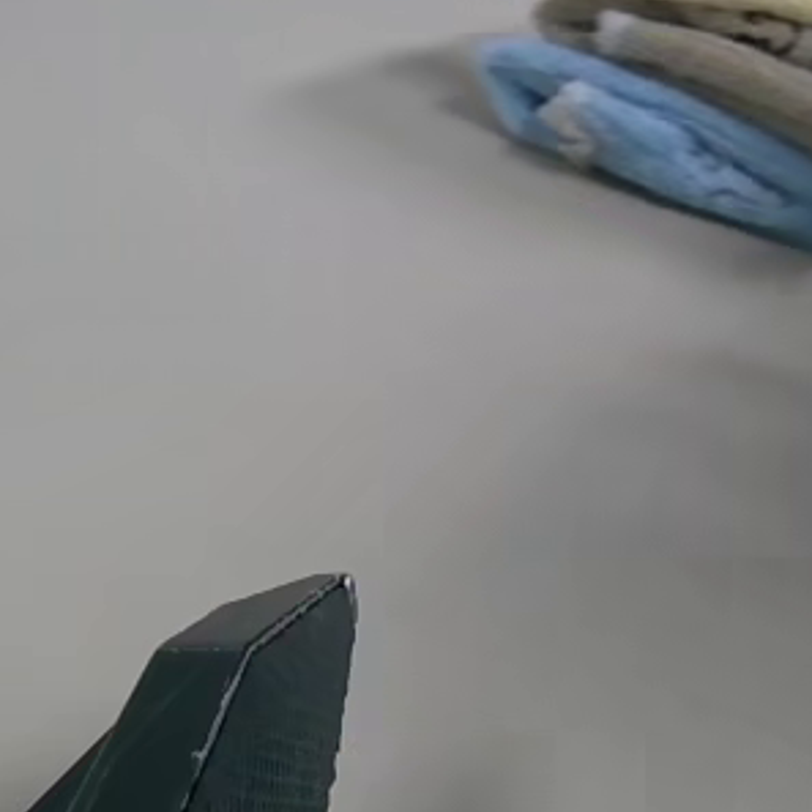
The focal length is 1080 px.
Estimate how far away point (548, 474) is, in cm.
23.4
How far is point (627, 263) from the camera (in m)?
0.351
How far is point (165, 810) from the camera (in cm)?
6.4
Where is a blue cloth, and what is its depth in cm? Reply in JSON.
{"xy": [597, 116], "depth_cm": 39.8}
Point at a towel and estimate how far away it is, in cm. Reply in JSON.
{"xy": [810, 110], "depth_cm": 38.2}
